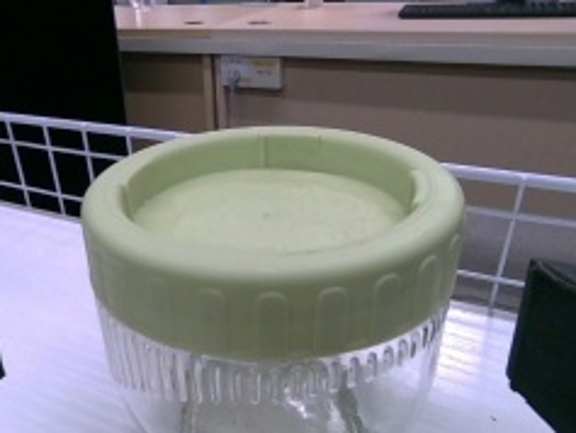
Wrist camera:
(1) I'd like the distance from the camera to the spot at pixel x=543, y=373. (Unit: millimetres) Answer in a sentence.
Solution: From the lens, the spot at pixel x=543, y=373 is about 91 mm away.
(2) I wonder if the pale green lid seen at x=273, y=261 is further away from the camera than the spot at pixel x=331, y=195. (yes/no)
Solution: no
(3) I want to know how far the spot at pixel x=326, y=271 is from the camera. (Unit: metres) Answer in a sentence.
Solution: Seen from the camera, the spot at pixel x=326, y=271 lies at a depth of 0.085 m.
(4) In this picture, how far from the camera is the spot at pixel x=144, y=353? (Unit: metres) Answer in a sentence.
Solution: The distance from the camera to the spot at pixel x=144, y=353 is 0.098 m.
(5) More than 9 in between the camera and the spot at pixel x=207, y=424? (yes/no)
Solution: no
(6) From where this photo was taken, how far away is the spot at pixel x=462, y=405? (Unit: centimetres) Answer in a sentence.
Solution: Relative to the camera, the spot at pixel x=462, y=405 sits at a depth of 16.1 cm.
